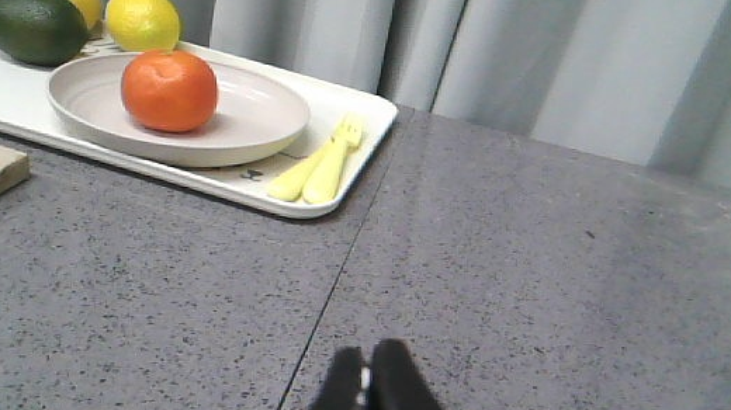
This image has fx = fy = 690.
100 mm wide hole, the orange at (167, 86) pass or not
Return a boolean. true
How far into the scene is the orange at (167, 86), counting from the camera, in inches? roughly 19.5 in
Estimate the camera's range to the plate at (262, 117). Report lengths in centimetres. roughly 58.8 cm
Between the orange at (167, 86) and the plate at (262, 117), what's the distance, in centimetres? roughly 10.6 cm
